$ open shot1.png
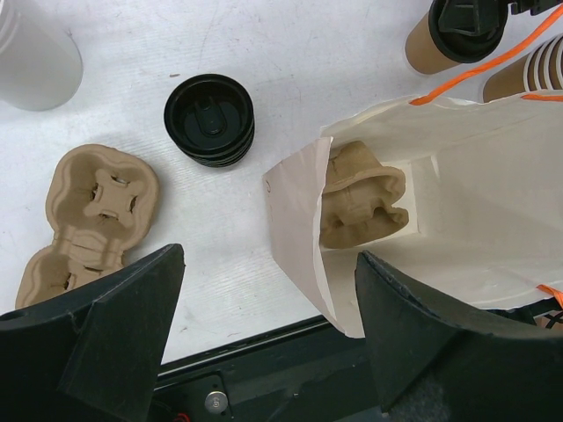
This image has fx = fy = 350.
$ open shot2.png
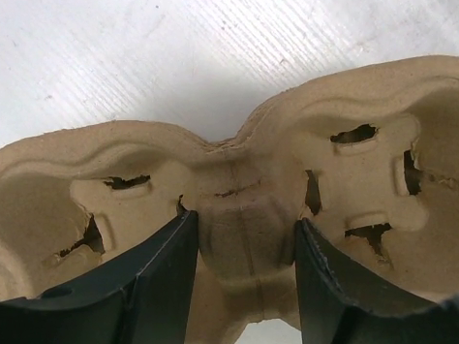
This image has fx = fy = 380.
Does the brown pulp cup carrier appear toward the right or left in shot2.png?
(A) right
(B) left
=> A
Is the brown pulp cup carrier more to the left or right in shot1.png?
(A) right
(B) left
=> B
